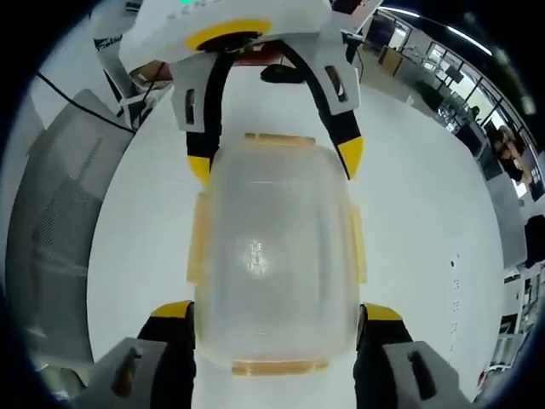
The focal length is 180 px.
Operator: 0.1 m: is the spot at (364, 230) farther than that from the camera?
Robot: yes
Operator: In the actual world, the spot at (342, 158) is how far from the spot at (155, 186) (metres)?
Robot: I get 0.225 m.
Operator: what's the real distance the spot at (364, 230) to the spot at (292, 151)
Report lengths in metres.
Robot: Roughly 0.129 m in a straight line.
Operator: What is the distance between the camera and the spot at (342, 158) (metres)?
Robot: Close to 0.125 m.
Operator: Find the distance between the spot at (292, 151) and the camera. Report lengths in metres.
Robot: Close to 0.157 m.
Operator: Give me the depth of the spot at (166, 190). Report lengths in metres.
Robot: That's 0.200 m.
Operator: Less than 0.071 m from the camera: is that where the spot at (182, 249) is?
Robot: no
